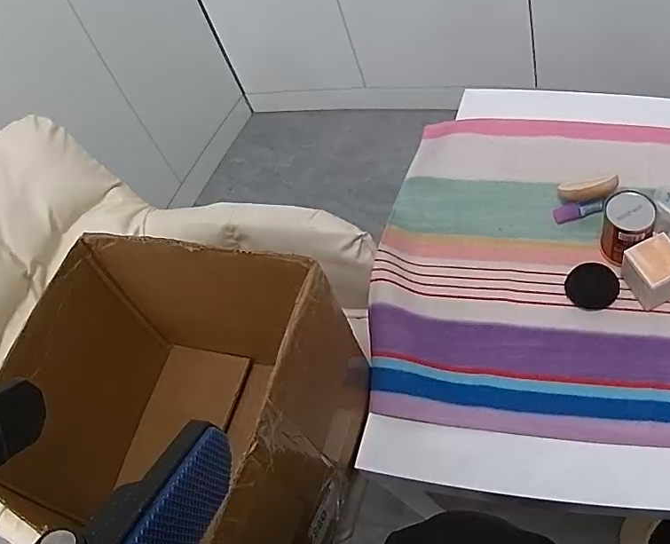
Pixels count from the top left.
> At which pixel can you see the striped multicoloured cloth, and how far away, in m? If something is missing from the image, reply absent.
(635, 352), 0.450 m
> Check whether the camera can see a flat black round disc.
yes
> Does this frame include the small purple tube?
yes
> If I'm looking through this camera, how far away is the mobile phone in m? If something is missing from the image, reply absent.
absent
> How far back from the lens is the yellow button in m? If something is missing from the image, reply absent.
absent
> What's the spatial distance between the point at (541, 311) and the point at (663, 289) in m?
around 0.123 m
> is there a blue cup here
no
